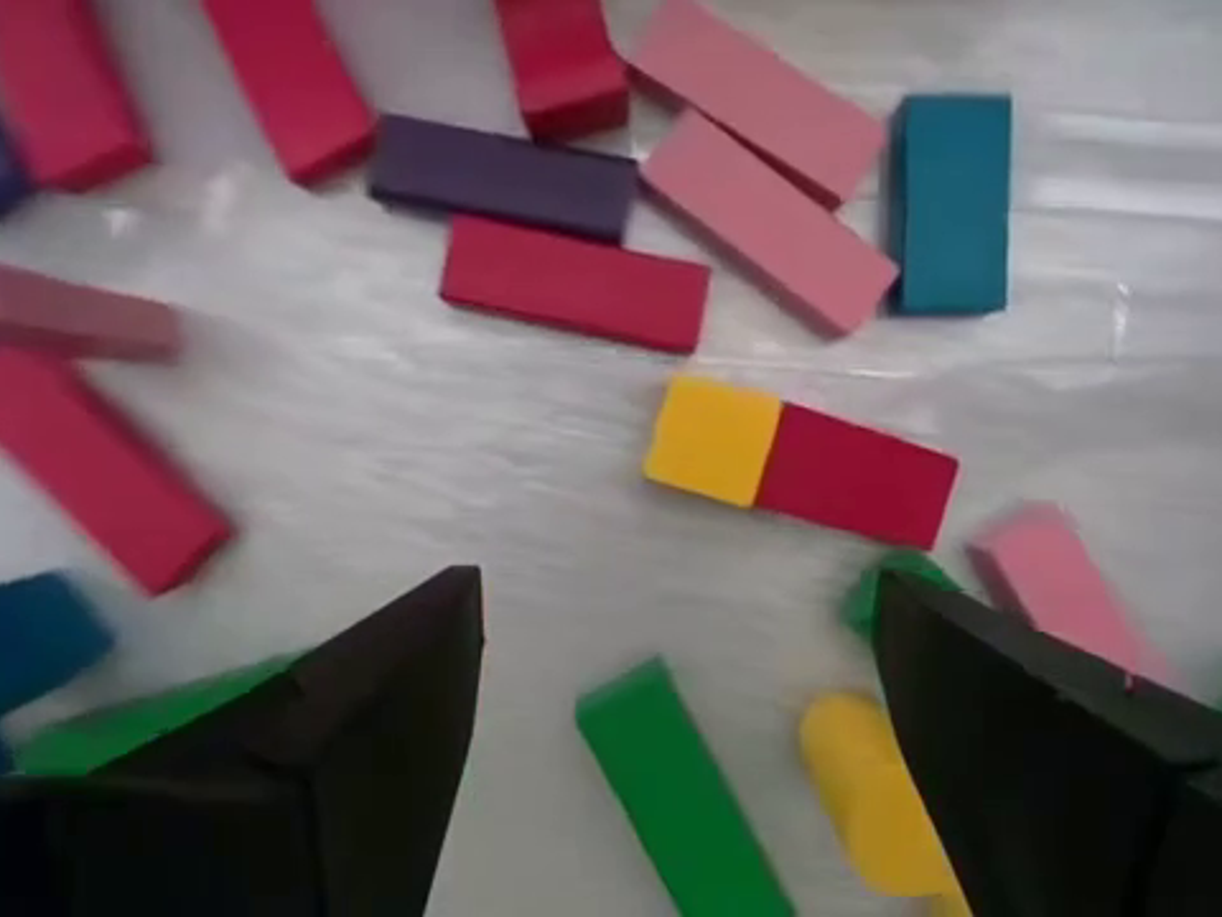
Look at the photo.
the red block located at (546, 278) tip-to-tip length = 7.4 centimeters
true width of the small yellow block located at (721, 419) = 3.0 centimeters
the pink block located at (815, 266) max extent = 7.6 centimeters
Euclidean distance the green block located at (635, 724) to the pink block located at (815, 266) = 14.1 centimeters
the pink block located at (815, 266) span across = 2.4 centimeters
